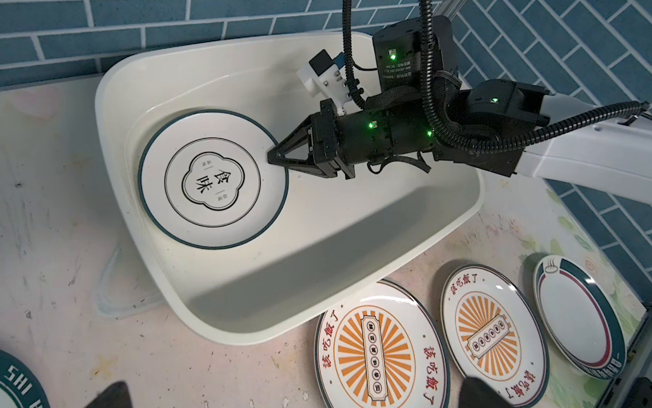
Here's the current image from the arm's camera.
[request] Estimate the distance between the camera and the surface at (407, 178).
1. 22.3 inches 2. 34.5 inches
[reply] 1.
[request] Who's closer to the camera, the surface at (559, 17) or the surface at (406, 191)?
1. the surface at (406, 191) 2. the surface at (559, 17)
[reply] 1.
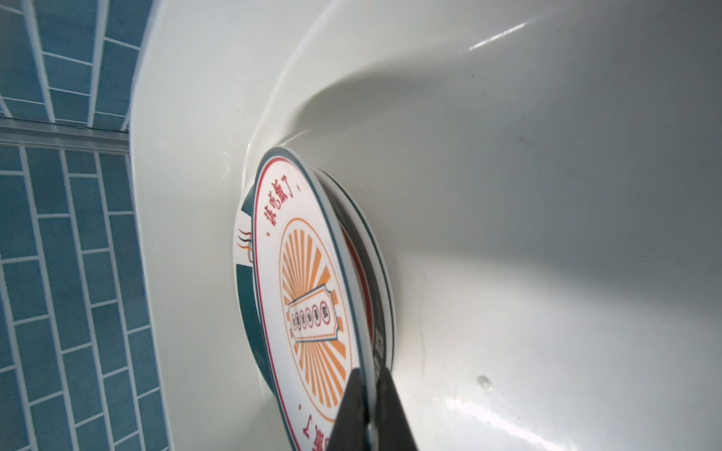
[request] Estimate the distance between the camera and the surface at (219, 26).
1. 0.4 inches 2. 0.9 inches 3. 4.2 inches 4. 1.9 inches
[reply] 3.
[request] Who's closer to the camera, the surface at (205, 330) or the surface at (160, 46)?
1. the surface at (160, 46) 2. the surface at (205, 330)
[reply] 1.
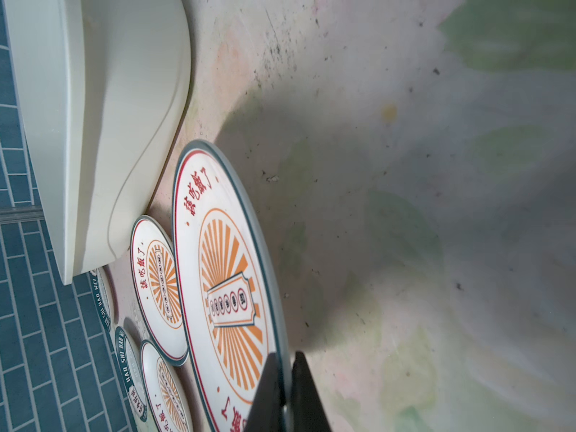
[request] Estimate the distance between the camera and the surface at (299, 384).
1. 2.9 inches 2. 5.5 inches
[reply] 1.
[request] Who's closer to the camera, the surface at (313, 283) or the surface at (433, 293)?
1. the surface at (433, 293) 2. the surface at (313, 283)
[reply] 1.
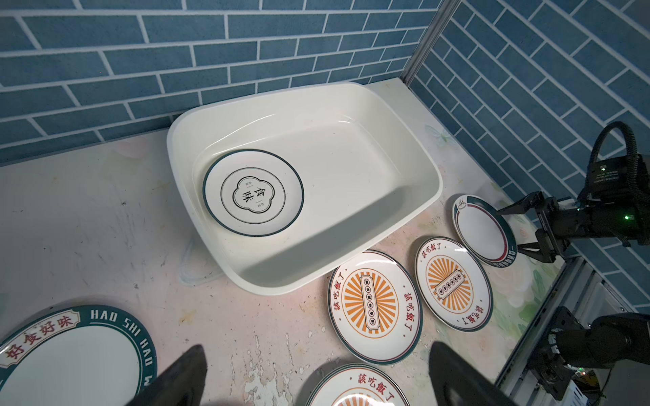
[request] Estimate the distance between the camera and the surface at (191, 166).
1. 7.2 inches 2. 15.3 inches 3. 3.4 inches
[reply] 2.
